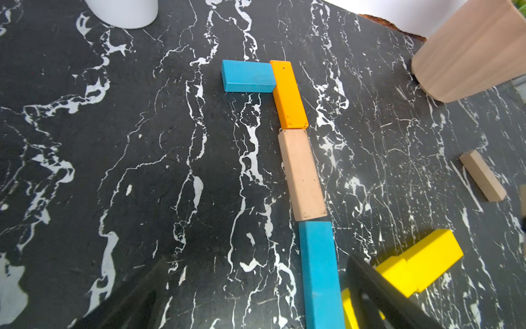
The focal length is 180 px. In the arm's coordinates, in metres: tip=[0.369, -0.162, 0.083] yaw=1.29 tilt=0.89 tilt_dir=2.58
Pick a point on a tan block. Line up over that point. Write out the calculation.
Tan block: at (305, 193)
Going straight down, the gripper lands at: (230, 253)
Offset right in the picture ≈ 0.069 m
Offset up in the picture ≈ 0.050 m
Picture right, in the arm's axes = (cos(yaw), sin(yaw)) = (cos(1.29), sin(1.29)) = (0.277, 0.961)
Picture up, in the arm's axes = (-sin(yaw), cos(yaw)) = (-0.961, 0.277)
Move = offset right · picture right + offset up · picture up = 0.069 · (0.277, 0.961) + 0.050 · (-0.961, 0.277) = (-0.029, 0.080) m
New position = tip + move = (0.369, -0.162) + (-0.029, 0.080) = (0.340, -0.082) m
Length of the move = √((-0.029)² + 0.080²) = 0.085 m
Lined up already (within 0.02 m)? 0.085 ≥ 0.02, so no
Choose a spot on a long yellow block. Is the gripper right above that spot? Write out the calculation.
Long yellow block: at (411, 270)
Going straight down, the gripper lands at: (230, 253)
Offset right in the picture ≈ 0.184 m
Offset up in the picture ≈ -0.019 m
Picture right, in the arm's axes = (cos(yaw), sin(yaw)) = (cos(1.29), sin(1.29)) = (0.277, 0.961)
Picture up, in the arm's axes = (-sin(yaw), cos(yaw)) = (-0.961, 0.277)
Move = offset right · picture right + offset up · picture up = 0.184 · (0.277, 0.961) + (-0.019) · (-0.961, 0.277) = (0.069, 0.172) m
New position = tip + move = (0.369, -0.162) + (0.069, 0.172) = (0.438, 0.010) m
Length of the move = √(0.069² + 0.172²) = 0.185 m
Lined up (within 0.02 m)? 0.185 ≥ 0.02, so no
